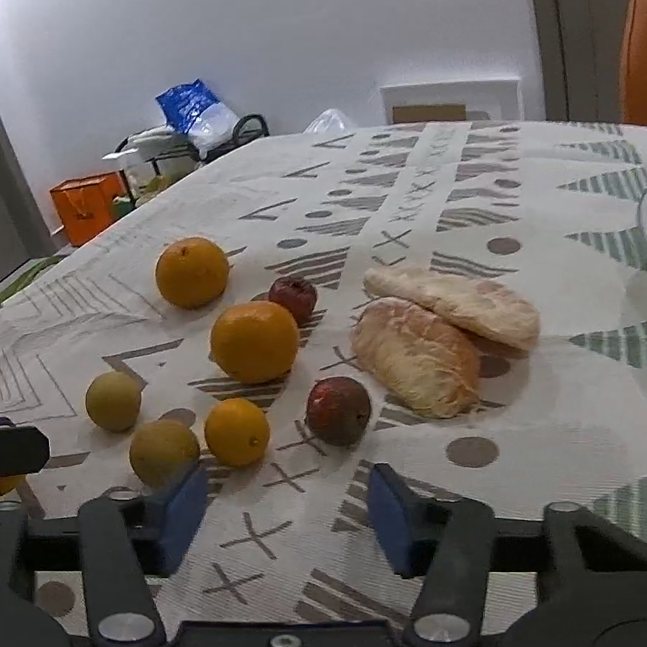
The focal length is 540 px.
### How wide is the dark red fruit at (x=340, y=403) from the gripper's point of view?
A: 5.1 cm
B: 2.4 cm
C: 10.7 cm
B

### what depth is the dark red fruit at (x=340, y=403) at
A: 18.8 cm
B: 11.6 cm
A

